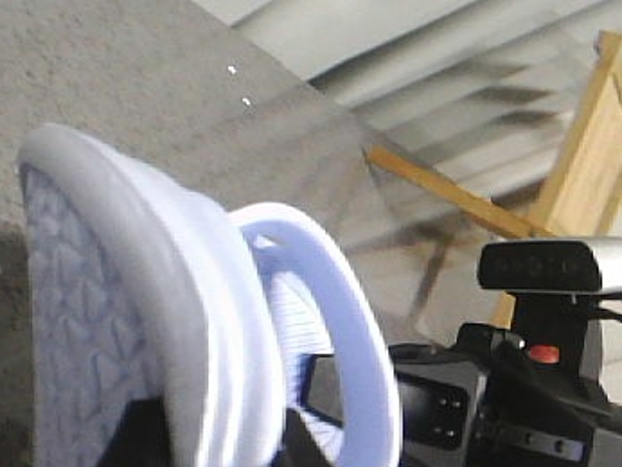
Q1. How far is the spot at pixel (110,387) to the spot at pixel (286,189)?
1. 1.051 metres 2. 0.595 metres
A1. 2

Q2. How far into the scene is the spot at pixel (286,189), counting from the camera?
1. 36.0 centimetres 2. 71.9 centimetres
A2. 2

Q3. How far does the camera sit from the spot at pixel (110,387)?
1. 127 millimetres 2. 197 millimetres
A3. 1

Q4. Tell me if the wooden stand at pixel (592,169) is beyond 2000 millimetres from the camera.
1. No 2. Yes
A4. 1

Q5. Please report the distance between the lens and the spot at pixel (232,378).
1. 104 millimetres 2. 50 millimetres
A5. 1

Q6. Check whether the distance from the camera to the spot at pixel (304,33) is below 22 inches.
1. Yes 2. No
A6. 2

